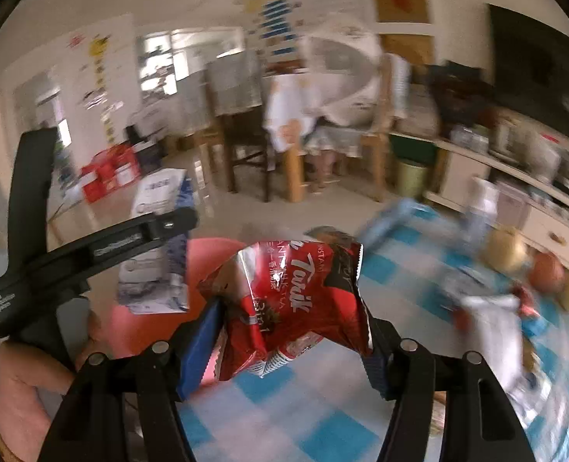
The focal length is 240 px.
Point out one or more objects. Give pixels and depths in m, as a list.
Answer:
- crumpled red snack packet (286, 303): 0.108 m
- blue-and-white checked tablecloth (325, 439): 0.153 m
- green bin (412, 178): 1.311 m

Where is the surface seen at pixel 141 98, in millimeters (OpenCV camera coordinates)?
(-1863, -1746, 2352)

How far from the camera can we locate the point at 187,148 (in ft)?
10.546

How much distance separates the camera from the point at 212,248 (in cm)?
34.2

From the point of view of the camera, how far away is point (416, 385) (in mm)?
50

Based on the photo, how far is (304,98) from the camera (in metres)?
1.092

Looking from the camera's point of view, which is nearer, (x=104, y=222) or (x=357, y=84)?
(x=357, y=84)

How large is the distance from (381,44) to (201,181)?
72.51 inches

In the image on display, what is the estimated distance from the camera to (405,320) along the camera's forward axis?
0.830 feet

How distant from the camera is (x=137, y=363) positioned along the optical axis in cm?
6.0

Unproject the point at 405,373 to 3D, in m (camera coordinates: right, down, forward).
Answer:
(0.039, 0.046, 0.060)

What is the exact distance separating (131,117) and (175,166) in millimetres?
957

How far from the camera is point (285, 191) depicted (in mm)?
1614

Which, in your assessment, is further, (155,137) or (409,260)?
(155,137)

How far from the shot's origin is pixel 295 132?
1.208 metres

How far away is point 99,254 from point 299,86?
1235mm

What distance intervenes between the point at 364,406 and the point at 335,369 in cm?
5.2

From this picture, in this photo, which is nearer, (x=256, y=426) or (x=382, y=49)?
(x=256, y=426)
